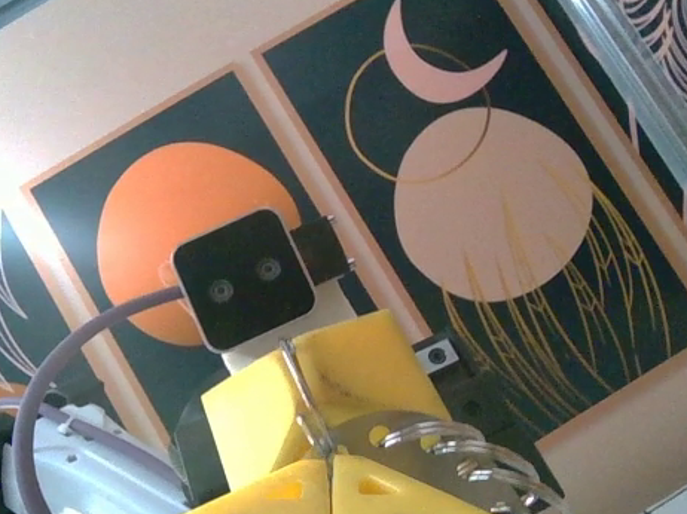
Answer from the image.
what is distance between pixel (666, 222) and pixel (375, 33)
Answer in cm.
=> Roughly 45 cm.
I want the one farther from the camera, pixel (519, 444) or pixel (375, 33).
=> Pixel (375, 33), by depth.
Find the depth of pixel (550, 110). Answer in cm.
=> It's about 78 cm away.
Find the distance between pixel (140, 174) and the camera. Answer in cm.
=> Close to 75 cm.
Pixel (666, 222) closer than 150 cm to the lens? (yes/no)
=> yes
